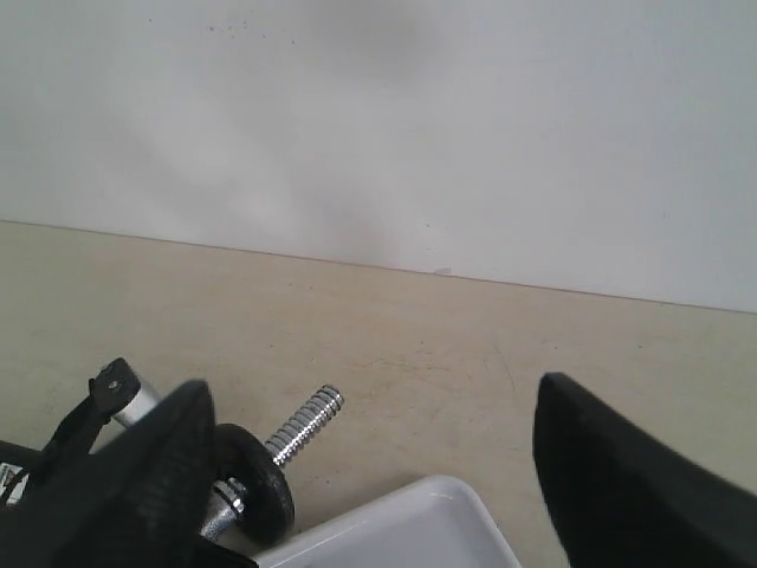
Up or down, going by the wrist camera, to point the end effector at the white tray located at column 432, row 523?
A. down
B. up
Answer: A
Looking down the gripper's axis, how far ahead of the tips is the white tray?
A. 4.1 inches
B. 13.9 inches
C. 6.1 inches
D. 9.2 inches
Answer: D
Does the white tray appear on the left or right relative to the tool tip?
A. left
B. right
Answer: B
